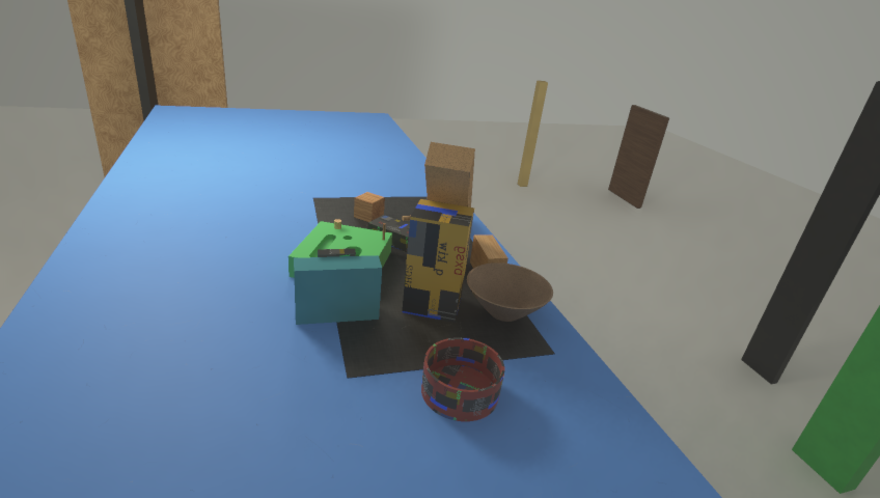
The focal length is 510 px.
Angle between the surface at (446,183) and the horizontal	53 degrees
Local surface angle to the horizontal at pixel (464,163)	37 degrees
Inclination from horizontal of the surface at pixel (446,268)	90 degrees
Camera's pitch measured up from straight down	63 degrees
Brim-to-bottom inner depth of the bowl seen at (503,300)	1.7 inches
